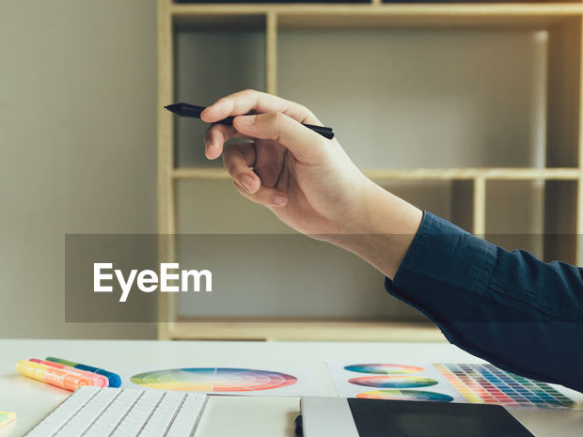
What is the longest dimension of the stylus pen in cm?
Answer:
Roughly 14.2cm.
What is the longest measurement of the circular color swatch at (213, 379) in cm?
Answer:
Roughly 15.6cm.
